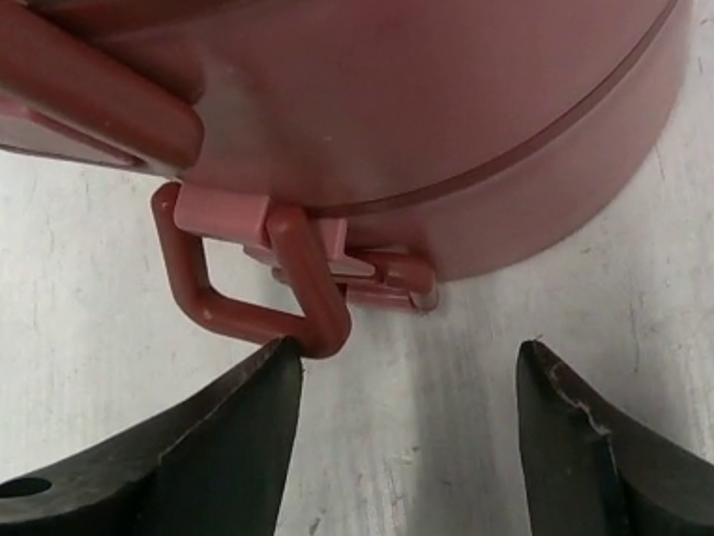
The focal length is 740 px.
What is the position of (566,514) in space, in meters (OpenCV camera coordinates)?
(0.029, 0.034, 0.098)

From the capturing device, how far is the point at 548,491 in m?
0.112

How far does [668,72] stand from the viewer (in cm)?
15.4

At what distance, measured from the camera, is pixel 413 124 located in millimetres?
107

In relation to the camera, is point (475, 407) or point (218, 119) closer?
point (218, 119)

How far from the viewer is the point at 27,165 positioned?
254mm

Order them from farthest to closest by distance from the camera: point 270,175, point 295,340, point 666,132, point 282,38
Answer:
point 666,132
point 295,340
point 270,175
point 282,38

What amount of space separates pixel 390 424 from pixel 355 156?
9.9 centimetres

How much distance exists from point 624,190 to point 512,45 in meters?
0.100

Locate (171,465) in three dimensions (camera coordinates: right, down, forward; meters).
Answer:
(-0.021, 0.023, 0.087)

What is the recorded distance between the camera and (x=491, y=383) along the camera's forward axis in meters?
0.186

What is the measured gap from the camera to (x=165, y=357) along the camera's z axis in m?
0.220

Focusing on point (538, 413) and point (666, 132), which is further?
point (666, 132)

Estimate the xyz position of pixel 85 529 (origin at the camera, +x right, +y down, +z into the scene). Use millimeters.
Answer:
(-23, 22, 65)

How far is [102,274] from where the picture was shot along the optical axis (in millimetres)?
234

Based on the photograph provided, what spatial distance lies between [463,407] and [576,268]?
0.046 meters

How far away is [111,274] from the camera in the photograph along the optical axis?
23.3 centimetres

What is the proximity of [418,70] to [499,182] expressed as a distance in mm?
47

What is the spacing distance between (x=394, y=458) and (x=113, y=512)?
0.417 ft

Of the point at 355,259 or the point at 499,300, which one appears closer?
the point at 355,259

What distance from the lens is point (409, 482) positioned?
0.188 meters

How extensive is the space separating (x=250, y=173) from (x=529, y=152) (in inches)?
1.96

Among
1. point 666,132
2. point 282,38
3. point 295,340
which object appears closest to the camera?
point 282,38
